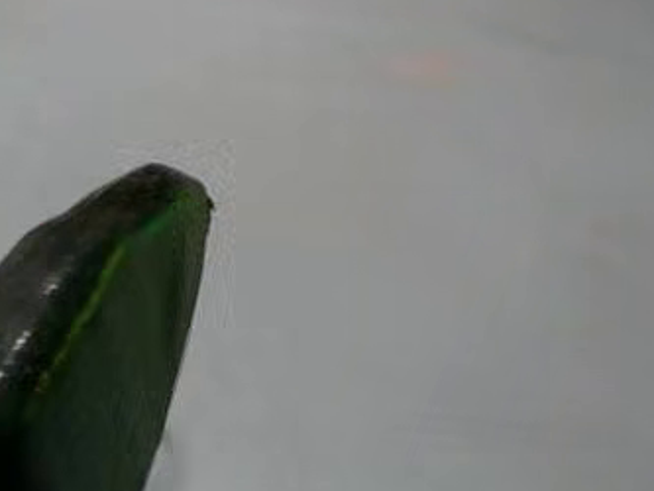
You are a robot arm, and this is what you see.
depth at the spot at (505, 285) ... 30.5 cm
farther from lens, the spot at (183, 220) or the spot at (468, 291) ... the spot at (468, 291)
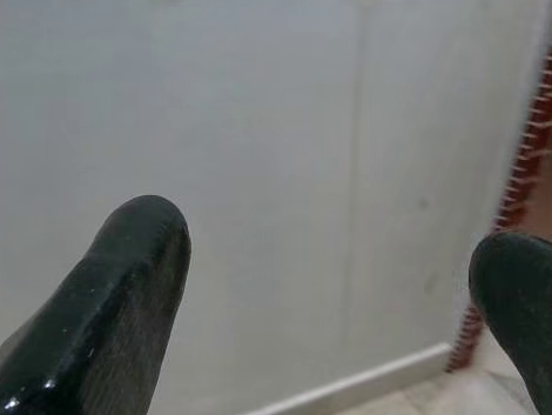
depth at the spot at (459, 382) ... 102.3 cm
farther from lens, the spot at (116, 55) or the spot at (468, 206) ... the spot at (468, 206)
